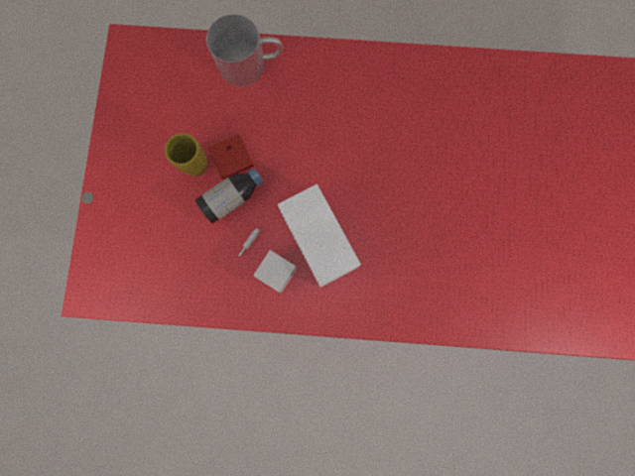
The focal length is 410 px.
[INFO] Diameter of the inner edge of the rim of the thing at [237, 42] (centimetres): 8.8
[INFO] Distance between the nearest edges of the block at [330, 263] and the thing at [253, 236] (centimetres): 4.8
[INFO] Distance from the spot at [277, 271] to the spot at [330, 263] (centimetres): 9.3
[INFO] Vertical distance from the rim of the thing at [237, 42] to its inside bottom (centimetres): 7.4
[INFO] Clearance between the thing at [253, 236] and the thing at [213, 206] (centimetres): 5.0
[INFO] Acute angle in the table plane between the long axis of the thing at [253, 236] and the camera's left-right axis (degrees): 55
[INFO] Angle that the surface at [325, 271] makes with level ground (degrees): 0
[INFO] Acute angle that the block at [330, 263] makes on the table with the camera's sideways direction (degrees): 62
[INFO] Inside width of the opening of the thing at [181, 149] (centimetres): 4.8
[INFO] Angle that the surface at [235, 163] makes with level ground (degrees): 0
